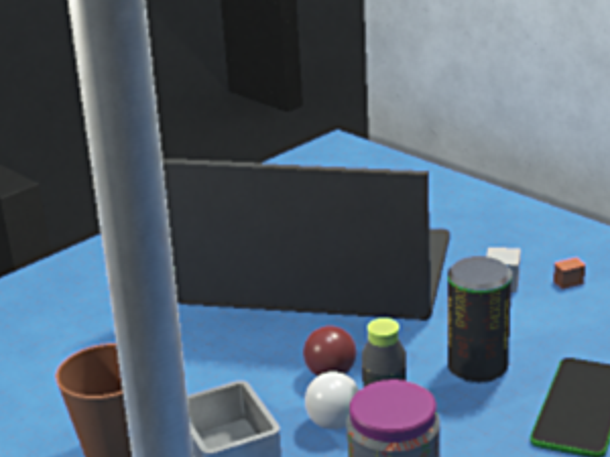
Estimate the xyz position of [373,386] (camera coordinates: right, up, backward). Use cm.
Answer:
(6.1, -14.2, -109.1)

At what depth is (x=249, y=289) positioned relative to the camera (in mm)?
1419

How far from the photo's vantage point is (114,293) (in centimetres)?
79.1

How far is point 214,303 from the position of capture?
144.3 cm

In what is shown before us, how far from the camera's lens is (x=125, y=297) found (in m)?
0.786

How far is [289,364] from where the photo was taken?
1.331 metres

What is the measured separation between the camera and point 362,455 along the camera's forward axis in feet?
3.462

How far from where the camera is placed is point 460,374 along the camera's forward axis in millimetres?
1278

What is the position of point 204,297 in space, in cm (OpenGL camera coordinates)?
(-11.8, -8.1, -144.0)

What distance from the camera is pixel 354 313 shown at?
1.408 metres

